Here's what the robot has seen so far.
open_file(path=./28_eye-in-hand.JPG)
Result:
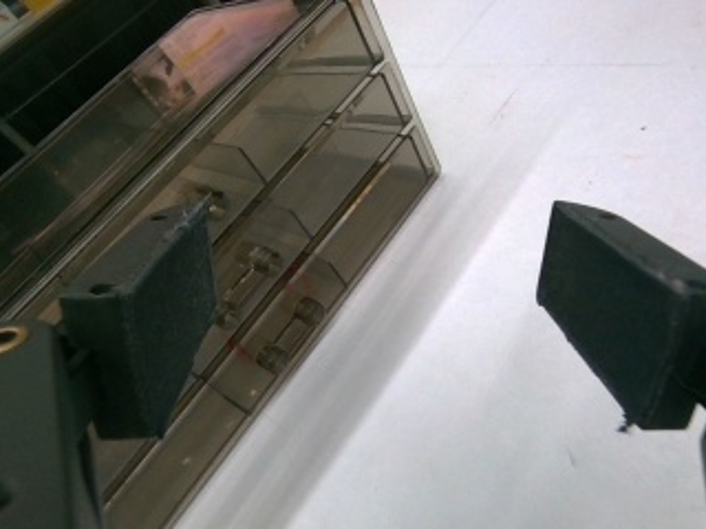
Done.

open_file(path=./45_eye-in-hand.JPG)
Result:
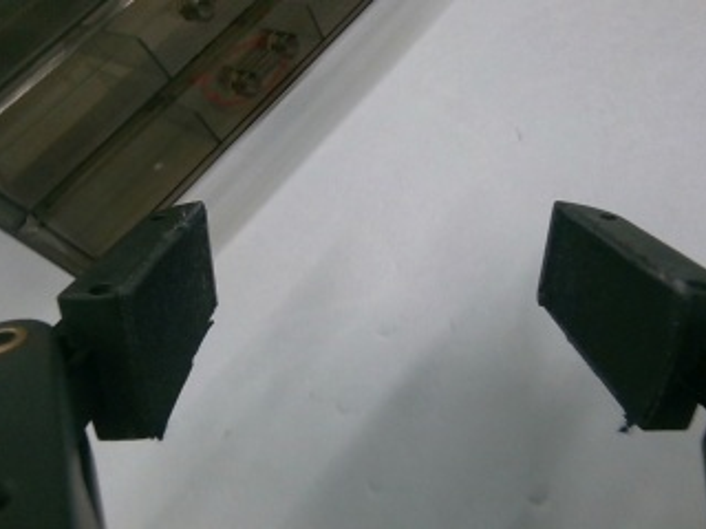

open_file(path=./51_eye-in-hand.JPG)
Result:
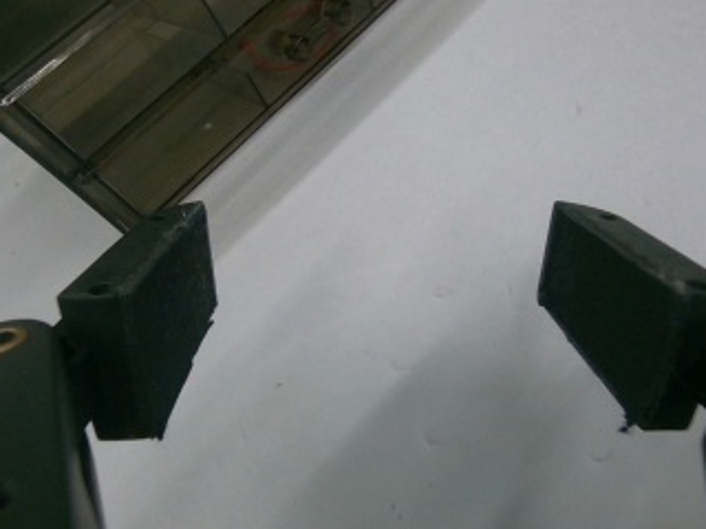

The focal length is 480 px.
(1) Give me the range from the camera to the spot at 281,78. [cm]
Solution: about 20.9 cm
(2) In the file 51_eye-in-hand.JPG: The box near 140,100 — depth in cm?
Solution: about 17.5 cm
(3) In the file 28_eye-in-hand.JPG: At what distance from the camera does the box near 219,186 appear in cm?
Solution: about 16.7 cm
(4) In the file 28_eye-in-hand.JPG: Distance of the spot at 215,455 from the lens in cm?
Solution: about 19.7 cm
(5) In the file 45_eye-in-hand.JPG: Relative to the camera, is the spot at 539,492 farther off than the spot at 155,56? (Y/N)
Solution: N
